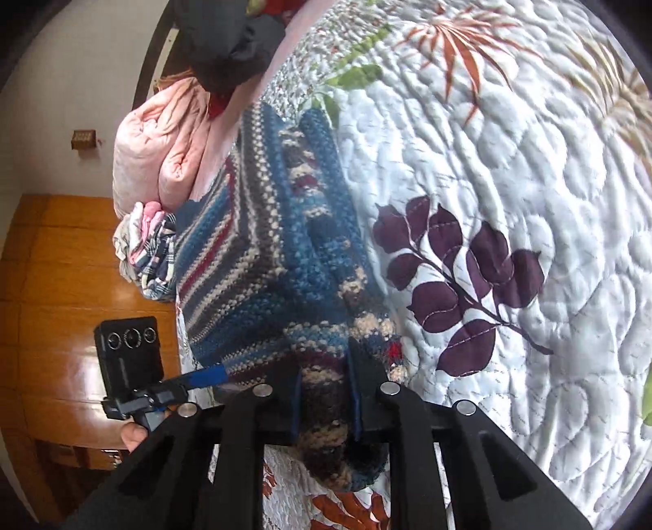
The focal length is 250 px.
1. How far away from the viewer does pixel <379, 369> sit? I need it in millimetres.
91 millimeters
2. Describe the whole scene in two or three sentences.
A black gripper holds a blue, multicoloured knitted item over a white quilted bedspread with leaf designs. A pink blanket and a small pile of clothes sit nearby, next to shiny orange-brown wood. Part of a hand and a black device with a blue part can be seen at the lower left.
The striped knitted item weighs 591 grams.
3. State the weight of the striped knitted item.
591 grams
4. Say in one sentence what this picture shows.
A black gripper is handling a striped knitted item on a bed with a leaf-patterned quilt.
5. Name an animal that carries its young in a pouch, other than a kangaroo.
A wombat
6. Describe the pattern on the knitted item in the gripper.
It has stripes in blue, grey, cream, brown and dark red.
